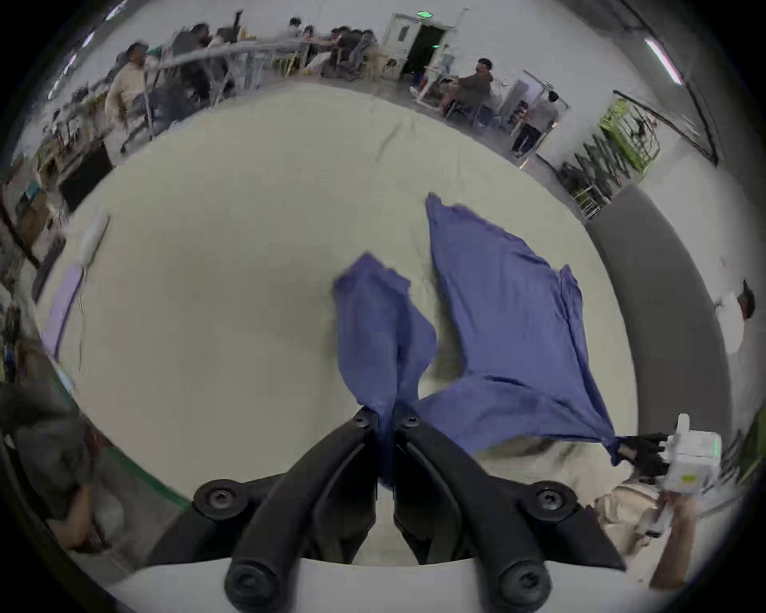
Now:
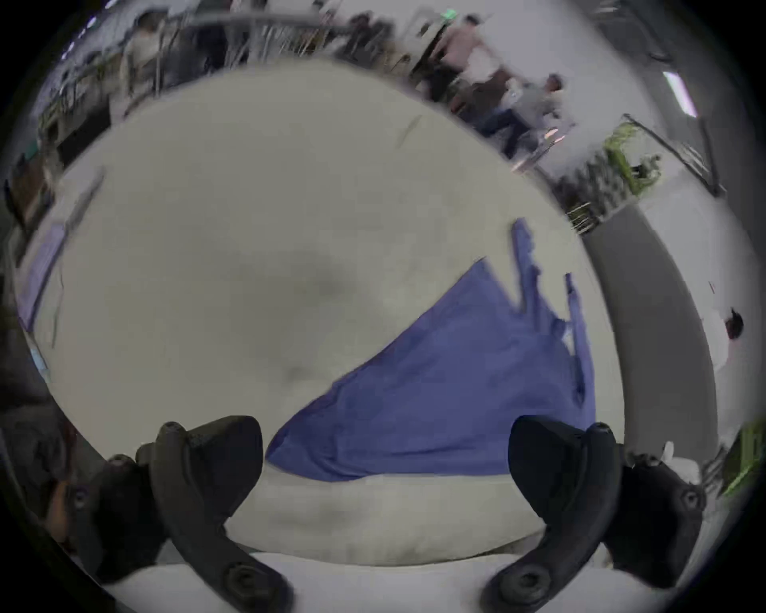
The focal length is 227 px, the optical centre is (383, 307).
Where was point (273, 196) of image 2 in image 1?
[266, 219]
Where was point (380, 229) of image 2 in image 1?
[370, 239]
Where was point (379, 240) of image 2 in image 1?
[369, 249]
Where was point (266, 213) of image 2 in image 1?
[261, 236]
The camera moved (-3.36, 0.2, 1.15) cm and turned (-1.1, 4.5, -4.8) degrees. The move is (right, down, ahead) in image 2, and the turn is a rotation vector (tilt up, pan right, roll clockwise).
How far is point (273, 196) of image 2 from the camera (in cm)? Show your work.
Same point in image 1: (266, 219)
Lens distortion: too large to triangulate
Depth by eye ≈ 27.5 cm
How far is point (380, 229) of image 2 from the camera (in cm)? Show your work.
Same point in image 1: (370, 239)
Lens distortion: small
Without the rotation = (370, 239) rotated by (1.1, -4.5, 4.8) degrees = (358, 232)
Parallax in x = 358 − 380 = -22 px
Pixels from centre = 358 − 383 = -25 px
Depth = (focal length × move right − pixels from centre × move ahead) / parallax = (227 × (-3.36) − (-25) × 1.15) / (-22) = (-762.72 − (-28.75)) / (-22) = -733.97 / (-22) = 33.4 cm
